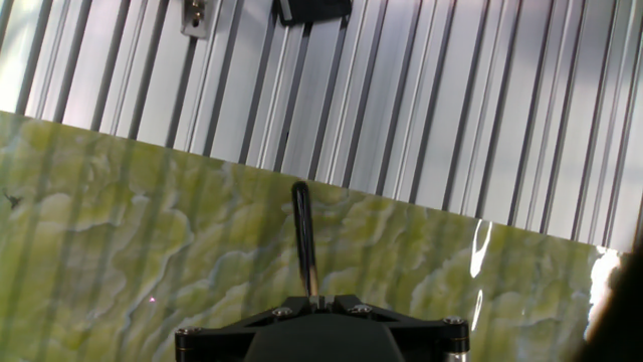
<question>In the actual world, the point at (185, 311) is how far from the point at (302, 217) (inches)? Digits only.</question>
<answer>6.5</answer>
<question>If I'm looking through this camera, how far away is the cue at (304, 236) (inches)? Digits only.</question>
<answer>20.0</answer>
<question>How much distance separates the camera from the point at (302, 217) (inches)? Digits only.</question>
<answer>20.0</answer>
<question>The point at (283, 104) — depth (inches)? Digits only.</question>
<answer>20.4</answer>
<question>distance camera the point at (185, 311)
(Unit: inches) Digits only.</question>
<answer>19.7</answer>
<question>Distance between the cue at (304, 236) and the point at (283, 104) please
(Unit: inches) Digits only.</question>
<answer>6.0</answer>
<question>please estimate depth for the point at (540, 67)
(Unit: inches) Digits only.</question>
<answer>21.5</answer>
<question>How far away does the point at (271, 99) sit from the point where this was shot (inches)? Digits only.</question>
<answer>20.3</answer>
